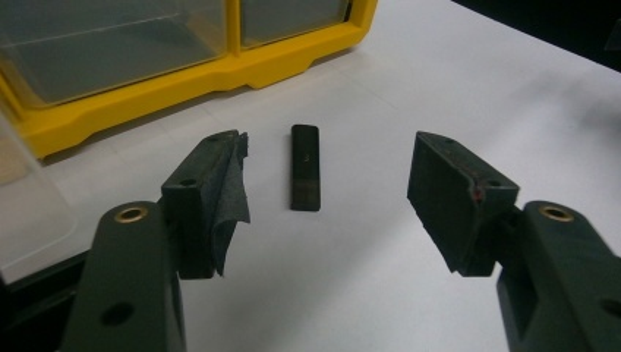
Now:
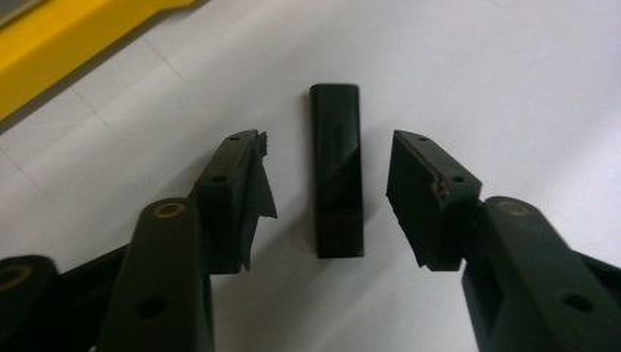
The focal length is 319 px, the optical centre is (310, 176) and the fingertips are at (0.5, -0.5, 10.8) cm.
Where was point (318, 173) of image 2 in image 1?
[294, 181]
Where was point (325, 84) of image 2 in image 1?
[300, 126]
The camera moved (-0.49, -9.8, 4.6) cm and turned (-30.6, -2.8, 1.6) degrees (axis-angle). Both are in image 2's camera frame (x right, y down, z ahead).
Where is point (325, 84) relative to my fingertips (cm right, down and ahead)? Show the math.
Match in image 1: (300, 126)
Lens distortion: small
Without the rotation = (300, 126) rotated by (30.6, 2.8, -1.6) degrees = (311, -87)
Parallax in y = -87 - 84 = -171 px
Pixels from centre = -87 - 176 = -263 px
Depth = (focal length * move down - pixels from centre * move ahead) / parallax = (319 * (-9.8) - (-263) * 4.6) / (-171) = (-3126.2 - (-1209.8)) / (-171) = -1916.4 / (-171) = 11.2 cm
Right of the camera = (x - centre x) * depth / focal length = (325 - 310) * 11.2 / 319 = 0.5 cm
Down from the camera = (y - centre y) * depth / focal length = (84 - 176) * 11.2 / 319 = -3.2 cm
Offset = (right, down, depth) - fingertips = (0.5, -3.2, 11.2) - (0.5, -0.5, 10.8) = (0.0, -2.7, 0.4) cm
Between the fingers? no
